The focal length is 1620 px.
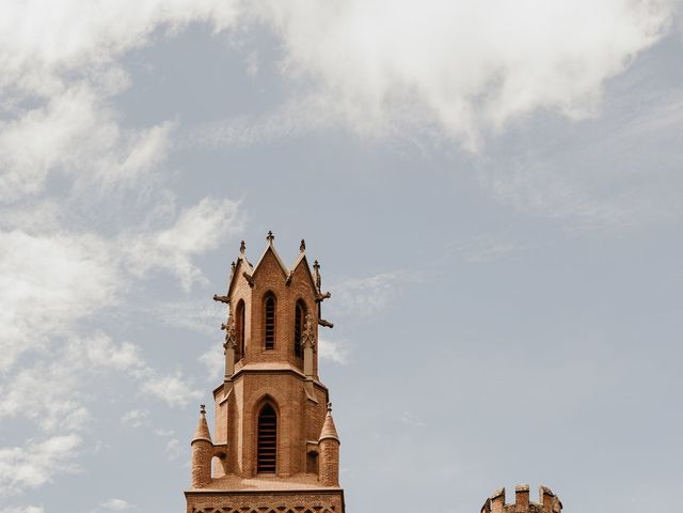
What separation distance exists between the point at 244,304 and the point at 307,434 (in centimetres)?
665

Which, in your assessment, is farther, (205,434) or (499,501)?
(205,434)

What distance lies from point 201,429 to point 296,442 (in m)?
3.71

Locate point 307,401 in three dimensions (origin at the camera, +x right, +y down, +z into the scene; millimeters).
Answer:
(-1333, 5733, 64250)

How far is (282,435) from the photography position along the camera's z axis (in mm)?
62750

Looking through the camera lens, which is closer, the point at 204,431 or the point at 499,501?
the point at 499,501

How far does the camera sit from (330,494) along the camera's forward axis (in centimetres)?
6016

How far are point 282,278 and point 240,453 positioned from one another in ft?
27.3

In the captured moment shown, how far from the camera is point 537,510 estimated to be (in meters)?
52.5

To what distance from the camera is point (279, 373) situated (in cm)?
6425

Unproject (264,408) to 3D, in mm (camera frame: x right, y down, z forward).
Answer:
(-3045, 5985, 63781)

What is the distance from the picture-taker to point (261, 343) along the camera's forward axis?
215ft

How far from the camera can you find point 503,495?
173ft

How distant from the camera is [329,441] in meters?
61.5

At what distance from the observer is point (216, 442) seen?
207ft

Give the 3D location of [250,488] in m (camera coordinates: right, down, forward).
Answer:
(-3.40, 8.64, 60.31)

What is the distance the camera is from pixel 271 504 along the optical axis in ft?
197

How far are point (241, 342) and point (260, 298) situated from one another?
6.41 feet

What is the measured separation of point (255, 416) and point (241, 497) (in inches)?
171

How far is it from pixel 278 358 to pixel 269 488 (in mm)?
6492

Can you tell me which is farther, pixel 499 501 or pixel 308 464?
pixel 308 464
